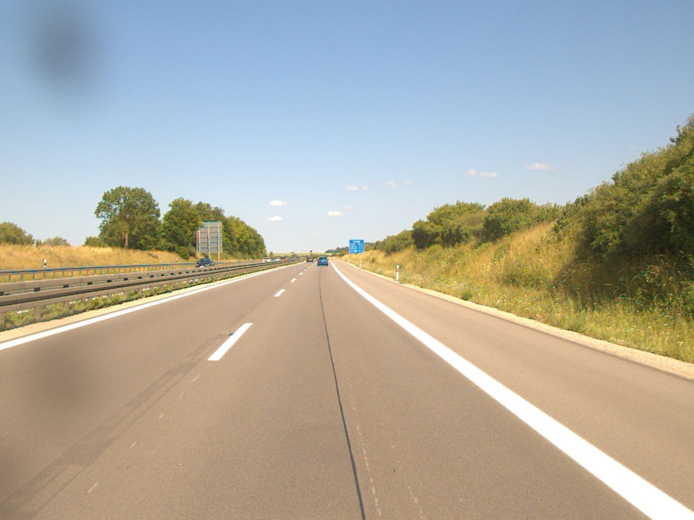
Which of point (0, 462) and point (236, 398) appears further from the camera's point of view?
point (236, 398)

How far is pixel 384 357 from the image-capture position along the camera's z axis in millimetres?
11301

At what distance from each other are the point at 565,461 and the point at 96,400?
4.73m

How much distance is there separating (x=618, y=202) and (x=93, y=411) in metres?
18.6

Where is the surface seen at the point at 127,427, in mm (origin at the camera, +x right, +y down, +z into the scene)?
(-1956, 1423, 6500)

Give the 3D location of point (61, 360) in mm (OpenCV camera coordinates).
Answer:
(-4154, 1395, 10591)

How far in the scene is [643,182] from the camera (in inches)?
846

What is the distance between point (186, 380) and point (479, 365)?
4.24m

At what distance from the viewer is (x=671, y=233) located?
19.3m

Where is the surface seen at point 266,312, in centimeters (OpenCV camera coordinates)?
(-226, 139, 2062)

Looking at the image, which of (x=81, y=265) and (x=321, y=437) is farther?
(x=81, y=265)

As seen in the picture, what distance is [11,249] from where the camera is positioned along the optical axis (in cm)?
6072

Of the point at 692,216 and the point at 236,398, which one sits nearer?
the point at 236,398

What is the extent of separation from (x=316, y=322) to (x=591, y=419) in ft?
35.0

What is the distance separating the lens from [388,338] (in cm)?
1420

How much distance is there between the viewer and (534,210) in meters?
50.9

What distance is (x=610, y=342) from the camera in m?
14.6

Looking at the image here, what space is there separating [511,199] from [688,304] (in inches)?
1234

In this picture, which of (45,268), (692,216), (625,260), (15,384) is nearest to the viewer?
(15,384)

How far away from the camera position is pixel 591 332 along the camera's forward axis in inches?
637

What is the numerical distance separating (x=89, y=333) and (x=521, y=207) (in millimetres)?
36122

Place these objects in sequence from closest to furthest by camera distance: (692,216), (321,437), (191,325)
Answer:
(321,437) → (191,325) → (692,216)

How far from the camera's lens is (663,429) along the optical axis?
6.83m
